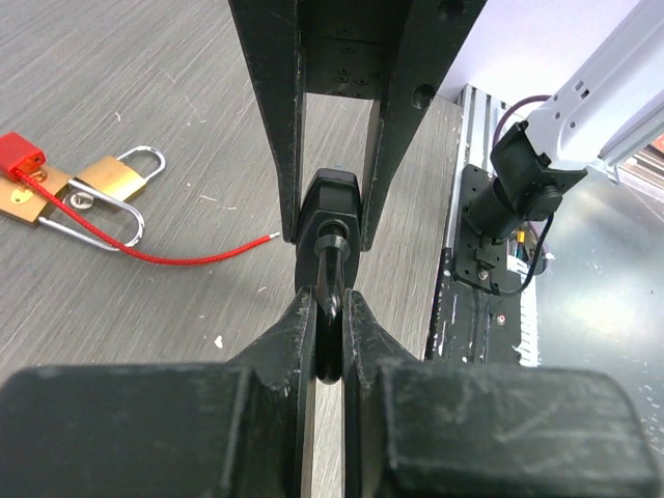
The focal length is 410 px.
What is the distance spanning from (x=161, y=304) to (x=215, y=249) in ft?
0.24

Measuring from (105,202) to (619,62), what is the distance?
0.46 meters

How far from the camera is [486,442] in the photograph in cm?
3.1

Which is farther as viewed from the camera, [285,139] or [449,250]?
[449,250]

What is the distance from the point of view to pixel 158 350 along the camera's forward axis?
33.4 cm

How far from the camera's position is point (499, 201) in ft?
1.54

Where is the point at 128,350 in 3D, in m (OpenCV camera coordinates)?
(-0.165, 0.080, 0.326)

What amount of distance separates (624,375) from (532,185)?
27.2 cm

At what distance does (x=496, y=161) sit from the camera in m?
0.45

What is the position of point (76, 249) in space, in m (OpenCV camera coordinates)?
(-0.224, -0.001, 0.353)

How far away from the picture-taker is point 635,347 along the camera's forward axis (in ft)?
1.69

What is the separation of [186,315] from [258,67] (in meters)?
0.27

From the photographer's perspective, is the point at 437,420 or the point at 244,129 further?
the point at 244,129

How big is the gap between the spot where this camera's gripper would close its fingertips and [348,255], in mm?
19

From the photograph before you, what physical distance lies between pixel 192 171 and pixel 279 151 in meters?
0.30

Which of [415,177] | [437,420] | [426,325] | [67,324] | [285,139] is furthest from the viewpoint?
[415,177]

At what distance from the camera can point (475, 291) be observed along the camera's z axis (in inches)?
18.74

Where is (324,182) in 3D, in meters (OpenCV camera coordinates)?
(-0.004, -0.030, 0.180)

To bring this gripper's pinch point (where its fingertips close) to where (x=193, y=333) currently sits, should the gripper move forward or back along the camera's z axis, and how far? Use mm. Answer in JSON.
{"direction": "forward", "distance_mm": 200}

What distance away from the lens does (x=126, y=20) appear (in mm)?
517

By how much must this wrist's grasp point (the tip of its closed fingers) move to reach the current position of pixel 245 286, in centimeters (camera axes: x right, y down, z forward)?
(-8.1, 1.7, 23.8)

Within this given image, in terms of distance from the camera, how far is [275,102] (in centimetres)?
15.2

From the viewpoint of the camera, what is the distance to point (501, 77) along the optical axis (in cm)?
69.1

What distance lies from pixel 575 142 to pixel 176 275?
1.258 ft

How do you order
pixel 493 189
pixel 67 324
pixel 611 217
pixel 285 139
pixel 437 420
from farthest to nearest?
pixel 611 217 → pixel 493 189 → pixel 67 324 → pixel 285 139 → pixel 437 420

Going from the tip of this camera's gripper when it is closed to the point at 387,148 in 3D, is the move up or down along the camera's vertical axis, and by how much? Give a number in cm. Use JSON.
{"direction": "up", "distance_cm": 5.8}

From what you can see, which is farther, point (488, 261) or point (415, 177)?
point (415, 177)
